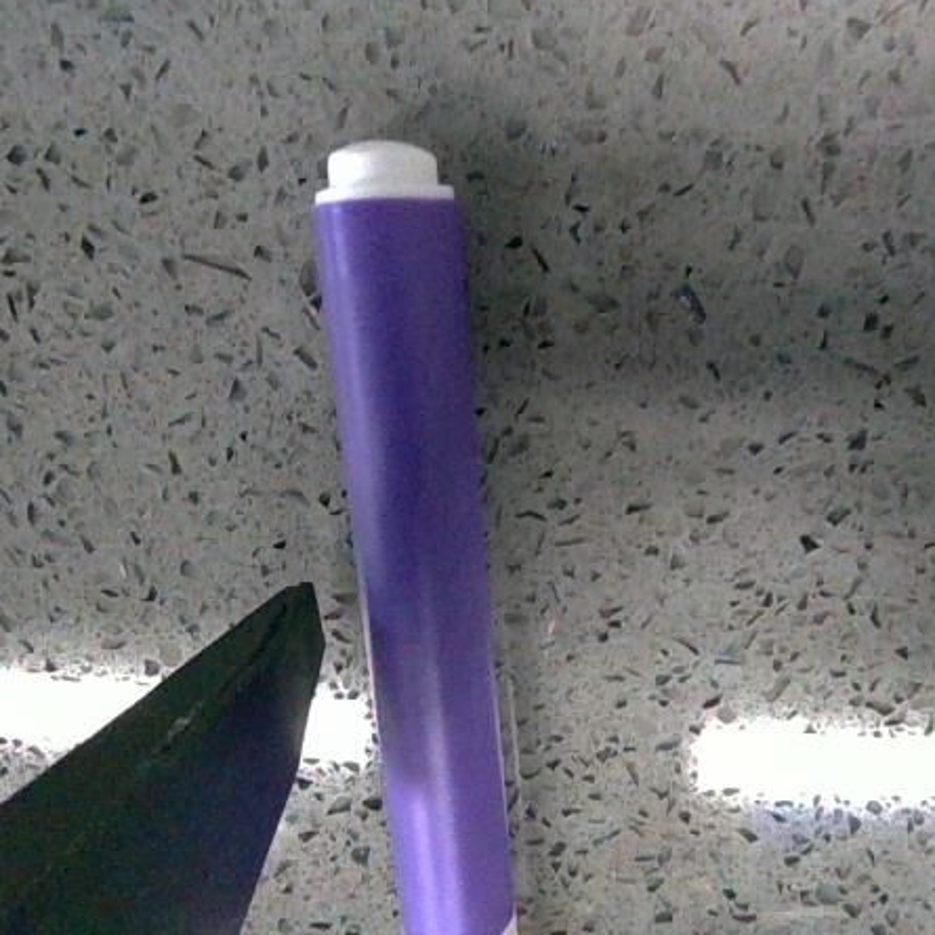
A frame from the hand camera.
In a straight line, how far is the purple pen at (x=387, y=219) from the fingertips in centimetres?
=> The purple pen is 5.5 cm away.
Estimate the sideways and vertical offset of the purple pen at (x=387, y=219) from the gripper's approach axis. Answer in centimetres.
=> Move 2.8 cm to the left and 4.6 cm up.
